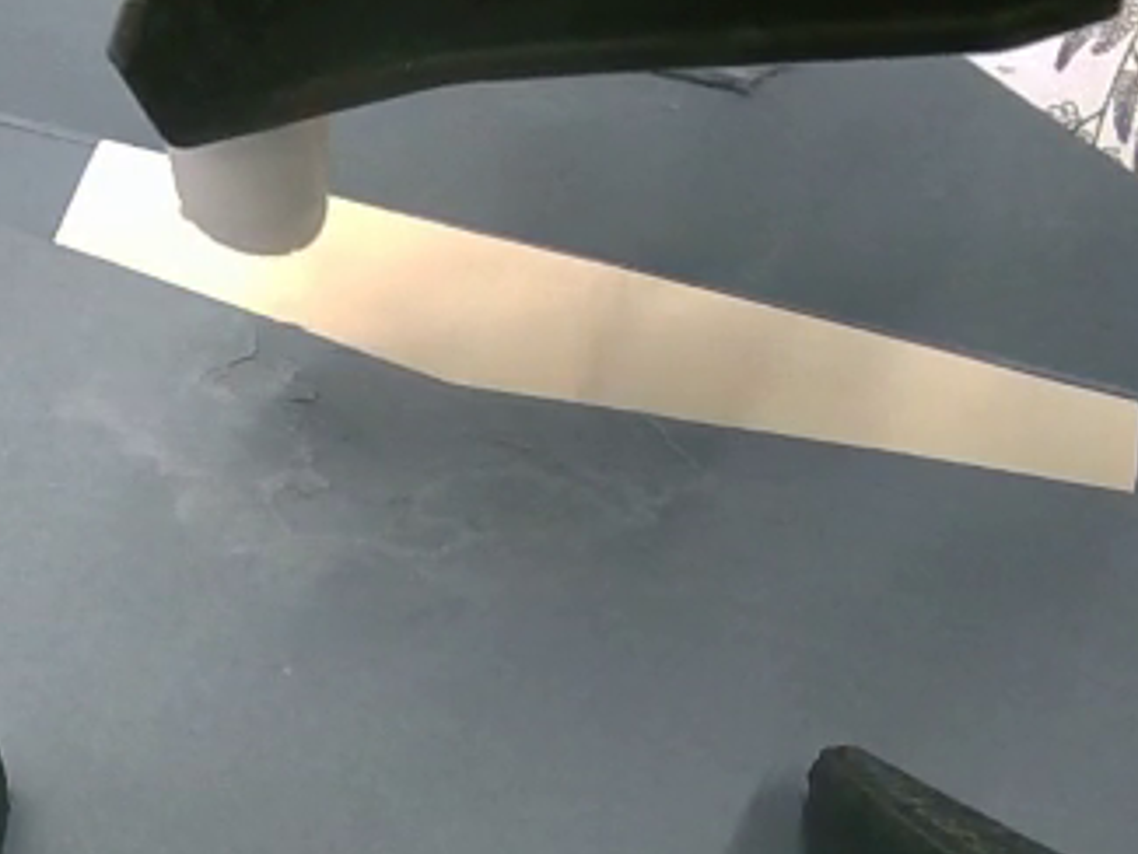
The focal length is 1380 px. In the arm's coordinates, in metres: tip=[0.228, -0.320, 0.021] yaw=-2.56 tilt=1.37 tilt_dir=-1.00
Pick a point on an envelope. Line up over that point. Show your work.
Envelope: pixel (414, 649)
Going straight down, the gripper lands at: (399, 791)
Gap right in the picture ~ 0.001 m
Gap up in the picture ~ 0.018 m
Picture right, in the arm's axes = (cos(yaw), sin(yaw)) = (cos(-2.56), sin(-2.56)) = (-0.836, -0.549)
Picture up, in the arm's axes = (-sin(yaw), cos(yaw)) = (0.549, -0.836)
Move = gap right * picture right + gap up * picture up = 0.001 * (-0.836, -0.549) + 0.018 * (0.549, -0.836) = (0.009, -0.016) m
New position = tip + move = (0.228, -0.320) + (0.009, -0.016) = (0.237, -0.336) m
Distance to move = sqrt(0.009**2 + (-0.016)**2) = 0.018 m
Already lined up (within 0.02 m)? 0.018 < 0.02, so yes
